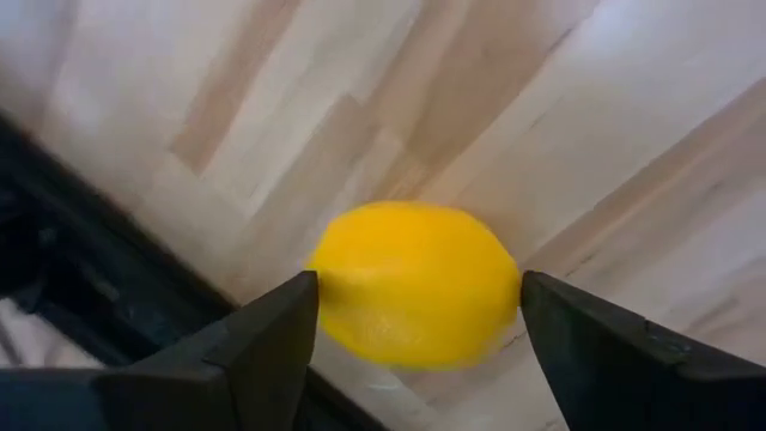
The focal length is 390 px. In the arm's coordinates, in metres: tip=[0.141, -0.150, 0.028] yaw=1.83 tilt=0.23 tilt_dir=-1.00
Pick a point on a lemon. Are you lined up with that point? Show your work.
Lemon: at (415, 284)
Spot straight below the gripper: (422, 286)
Error right in the image ≈ -0.001 m
Error up in the image ≈ 0.003 m
Image right, in the arm's axes = (cos(yaw), sin(yaw)) = (cos(1.83), sin(1.83)) = (-0.256, 0.967)
Image up, in the arm's axes = (-sin(yaw), cos(yaw)) = (-0.967, -0.256)
Move = error right × image right + error up × image up = -0.001 × (-0.256, 0.967) + 0.003 × (-0.967, -0.256) = (-0.003, -0.002) m
Goal = tip + move = (0.141, -0.150) + (-0.003, -0.002) = (0.138, -0.152) m
Distance to move = √((-0.003)² + (-0.002)²) = 0.004 m
Lined up (within 0.02 m)? 0.004 < 0.02, so yes
